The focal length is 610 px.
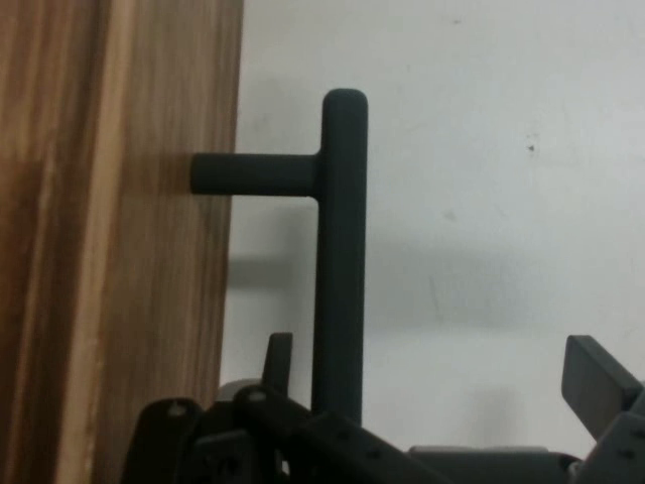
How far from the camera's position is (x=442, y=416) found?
250 mm

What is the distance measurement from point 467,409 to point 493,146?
0.370ft

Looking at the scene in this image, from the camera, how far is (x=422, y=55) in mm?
280

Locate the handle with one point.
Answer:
[342, 253]

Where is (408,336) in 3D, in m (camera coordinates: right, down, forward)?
(0.036, 0.040, 0.257)

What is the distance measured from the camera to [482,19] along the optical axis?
0.280m

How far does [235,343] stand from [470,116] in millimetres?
144

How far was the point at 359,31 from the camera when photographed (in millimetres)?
287

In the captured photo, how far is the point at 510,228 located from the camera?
0.260 m

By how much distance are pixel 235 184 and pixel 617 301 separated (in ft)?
0.529

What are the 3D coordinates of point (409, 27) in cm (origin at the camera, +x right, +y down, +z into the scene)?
(4.0, -9.9, 28.4)

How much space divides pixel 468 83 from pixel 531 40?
34 mm

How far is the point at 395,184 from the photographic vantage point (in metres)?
0.270

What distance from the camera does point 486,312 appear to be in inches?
10.05

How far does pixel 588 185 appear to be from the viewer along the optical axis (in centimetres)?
26.0
